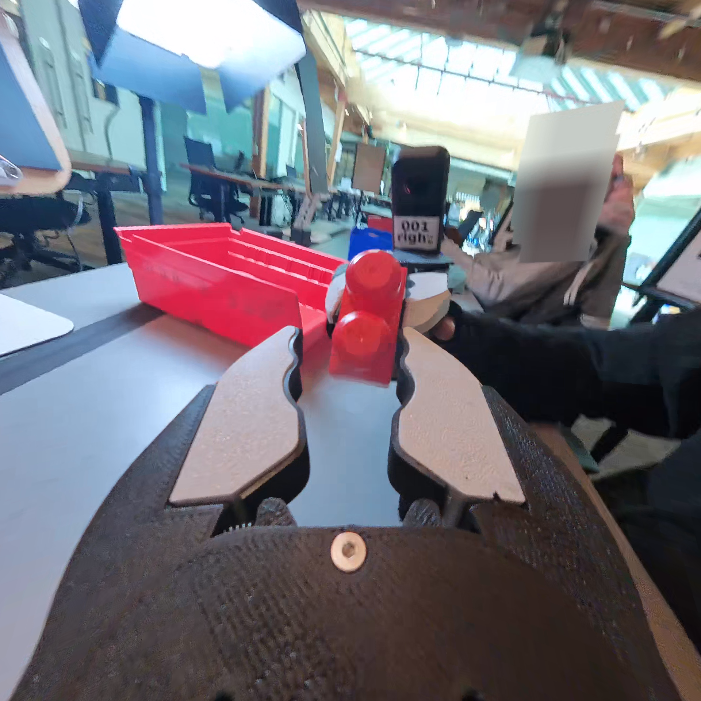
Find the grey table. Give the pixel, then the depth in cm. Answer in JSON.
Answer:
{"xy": [95, 417], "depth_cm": 25.3}

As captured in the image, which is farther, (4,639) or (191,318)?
(191,318)

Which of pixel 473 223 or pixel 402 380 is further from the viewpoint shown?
pixel 473 223

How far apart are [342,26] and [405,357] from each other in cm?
702.8

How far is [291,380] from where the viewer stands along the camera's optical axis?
0.318 feet

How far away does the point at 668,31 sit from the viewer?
3198 mm

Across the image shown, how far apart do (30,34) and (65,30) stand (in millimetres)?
442

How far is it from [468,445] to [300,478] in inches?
1.70

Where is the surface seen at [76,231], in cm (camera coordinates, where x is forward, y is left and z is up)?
(274.6, 255.5, 111.0)

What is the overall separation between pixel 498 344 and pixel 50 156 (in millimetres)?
538

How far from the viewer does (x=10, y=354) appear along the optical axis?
0.295 metres

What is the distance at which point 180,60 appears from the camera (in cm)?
51.5

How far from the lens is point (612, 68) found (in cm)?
352.7

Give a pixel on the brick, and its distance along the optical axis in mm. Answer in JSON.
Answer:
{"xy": [364, 326], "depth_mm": 130}

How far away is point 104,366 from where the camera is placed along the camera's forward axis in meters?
0.309

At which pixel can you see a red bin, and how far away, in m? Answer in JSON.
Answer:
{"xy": [212, 288], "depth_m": 0.368}

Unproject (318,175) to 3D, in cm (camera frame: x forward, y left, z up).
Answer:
(107.3, 11.7, 63.7)

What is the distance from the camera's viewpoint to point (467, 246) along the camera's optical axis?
359.1cm

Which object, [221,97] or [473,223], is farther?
[221,97]

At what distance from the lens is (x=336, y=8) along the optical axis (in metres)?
3.899
